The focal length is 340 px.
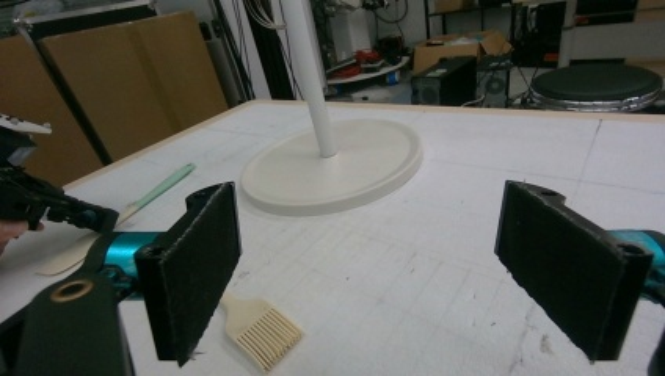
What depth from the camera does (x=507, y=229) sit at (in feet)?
0.325

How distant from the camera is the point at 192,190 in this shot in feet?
1.371

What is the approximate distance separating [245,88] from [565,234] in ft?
5.222

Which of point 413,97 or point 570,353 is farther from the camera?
point 413,97

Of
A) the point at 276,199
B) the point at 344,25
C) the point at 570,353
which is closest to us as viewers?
the point at 570,353

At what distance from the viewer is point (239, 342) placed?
0.200m

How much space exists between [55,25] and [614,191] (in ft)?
7.700

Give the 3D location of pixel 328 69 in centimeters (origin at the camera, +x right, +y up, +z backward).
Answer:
(-4.0, 107.8, -312.5)

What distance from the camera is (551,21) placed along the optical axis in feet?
7.924

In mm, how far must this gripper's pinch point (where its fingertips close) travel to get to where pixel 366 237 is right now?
163

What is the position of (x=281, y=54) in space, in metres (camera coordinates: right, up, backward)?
(-0.236, 0.611, -1.560)

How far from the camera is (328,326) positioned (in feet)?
0.677

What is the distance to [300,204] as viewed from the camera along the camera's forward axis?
31.3 cm

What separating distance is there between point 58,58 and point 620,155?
2.124 m

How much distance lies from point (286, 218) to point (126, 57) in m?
1.953

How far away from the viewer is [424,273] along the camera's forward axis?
0.227 m

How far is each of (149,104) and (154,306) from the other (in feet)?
7.114

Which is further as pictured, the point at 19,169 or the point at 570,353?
the point at 19,169

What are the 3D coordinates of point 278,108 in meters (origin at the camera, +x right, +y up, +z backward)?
(-0.104, 0.149, -0.651)

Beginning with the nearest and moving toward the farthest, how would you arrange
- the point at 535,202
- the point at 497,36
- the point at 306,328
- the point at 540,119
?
1. the point at 535,202
2. the point at 306,328
3. the point at 540,119
4. the point at 497,36

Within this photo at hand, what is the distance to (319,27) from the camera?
3210mm

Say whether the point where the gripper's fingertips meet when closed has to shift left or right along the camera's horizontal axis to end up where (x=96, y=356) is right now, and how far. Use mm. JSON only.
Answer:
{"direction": "left", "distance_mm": 39}

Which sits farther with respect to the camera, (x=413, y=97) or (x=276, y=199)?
(x=413, y=97)

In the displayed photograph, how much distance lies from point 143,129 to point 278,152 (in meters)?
1.830

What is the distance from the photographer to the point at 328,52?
3.330m

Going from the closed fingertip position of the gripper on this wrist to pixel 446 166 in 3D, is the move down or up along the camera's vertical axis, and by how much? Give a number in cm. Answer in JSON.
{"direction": "up", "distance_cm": 2.7}

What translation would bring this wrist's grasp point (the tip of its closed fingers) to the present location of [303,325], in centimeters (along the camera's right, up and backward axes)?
(-2.7, -7.9, -9.9)
